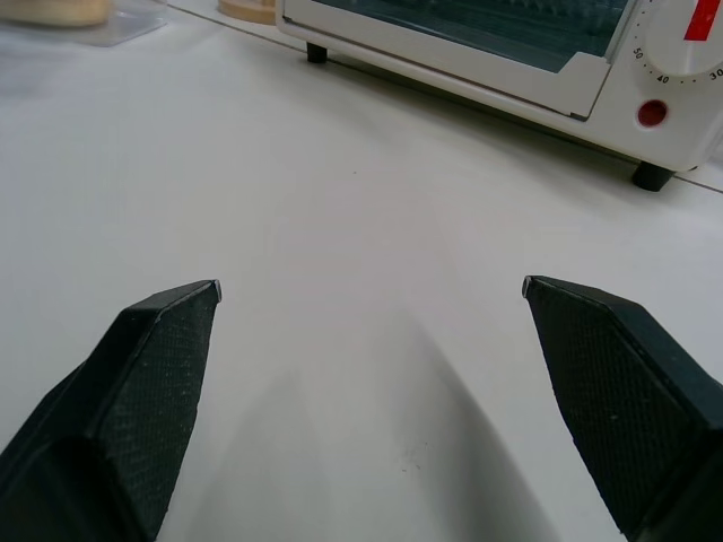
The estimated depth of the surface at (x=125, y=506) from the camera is 6.1 centimetres.
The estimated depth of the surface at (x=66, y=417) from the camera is 5.7 centimetres.
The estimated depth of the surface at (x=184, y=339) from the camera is 8.3 centimetres.
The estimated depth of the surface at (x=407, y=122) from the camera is 31.4 centimetres.
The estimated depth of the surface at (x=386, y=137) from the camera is 28.9 centimetres.
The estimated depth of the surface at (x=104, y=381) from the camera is 6.2 centimetres.
